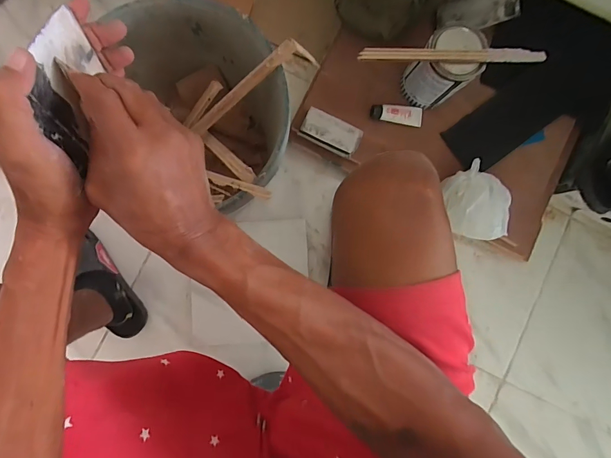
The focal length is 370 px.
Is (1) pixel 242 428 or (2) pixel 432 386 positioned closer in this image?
(2) pixel 432 386

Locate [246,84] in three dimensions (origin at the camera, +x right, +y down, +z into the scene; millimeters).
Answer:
(-83, -200, 512)

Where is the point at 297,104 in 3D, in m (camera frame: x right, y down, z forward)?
(-0.019, -0.259, 0.779)

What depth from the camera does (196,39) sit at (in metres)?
0.559

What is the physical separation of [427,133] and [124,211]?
0.653 m

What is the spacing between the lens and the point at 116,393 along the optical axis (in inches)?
13.64

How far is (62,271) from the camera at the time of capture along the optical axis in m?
0.252

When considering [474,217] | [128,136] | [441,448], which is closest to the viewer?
[128,136]

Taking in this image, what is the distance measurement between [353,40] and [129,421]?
0.712 meters

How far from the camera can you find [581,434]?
2.742ft

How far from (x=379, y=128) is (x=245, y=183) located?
1.258 feet

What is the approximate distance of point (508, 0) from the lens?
2.252 feet

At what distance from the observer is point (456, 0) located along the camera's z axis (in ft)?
2.430

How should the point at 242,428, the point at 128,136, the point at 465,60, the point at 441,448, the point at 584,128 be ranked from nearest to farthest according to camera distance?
the point at 128,136
the point at 441,448
the point at 242,428
the point at 465,60
the point at 584,128

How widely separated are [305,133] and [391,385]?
0.546 meters

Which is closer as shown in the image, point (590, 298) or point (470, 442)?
point (470, 442)

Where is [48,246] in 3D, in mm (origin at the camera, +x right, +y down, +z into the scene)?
(-177, 12, 243)

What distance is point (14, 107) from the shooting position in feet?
0.658

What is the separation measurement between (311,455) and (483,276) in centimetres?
61.0

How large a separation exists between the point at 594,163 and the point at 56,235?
88.5cm

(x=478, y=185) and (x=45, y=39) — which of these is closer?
(x=45, y=39)

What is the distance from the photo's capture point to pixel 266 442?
0.419 m

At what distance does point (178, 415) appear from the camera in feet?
1.287
